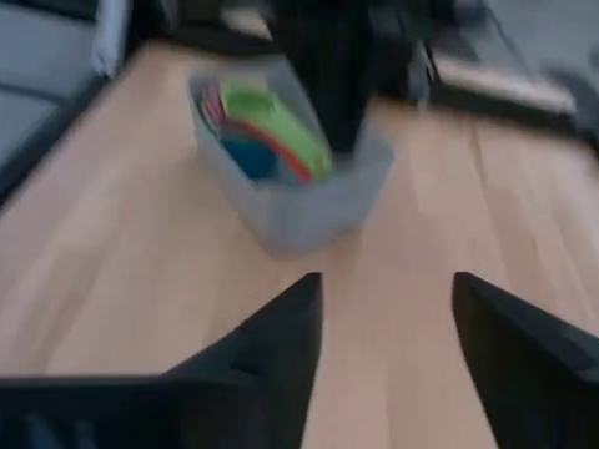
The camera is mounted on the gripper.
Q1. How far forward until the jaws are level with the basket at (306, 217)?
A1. 231 millimeters from the fingertips.

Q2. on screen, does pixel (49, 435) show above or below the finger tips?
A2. Pixel (49, 435) appears below the finger tips in the picture.

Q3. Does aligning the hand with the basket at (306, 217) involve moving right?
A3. Nope

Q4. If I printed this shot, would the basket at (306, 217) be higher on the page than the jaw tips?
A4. Yep.

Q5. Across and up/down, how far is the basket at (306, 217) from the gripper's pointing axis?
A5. Move the gripper 52 millimeters to the left and 59 millimeters down.

